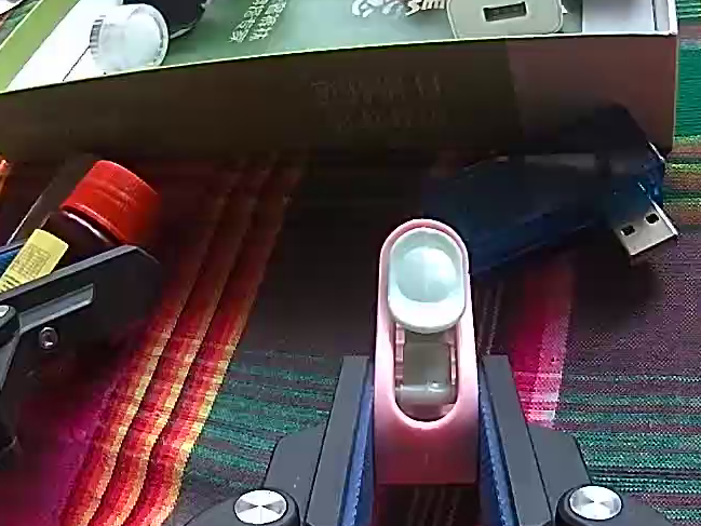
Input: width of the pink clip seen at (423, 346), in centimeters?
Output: 1.8 cm
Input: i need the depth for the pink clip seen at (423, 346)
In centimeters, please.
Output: 11.9 cm
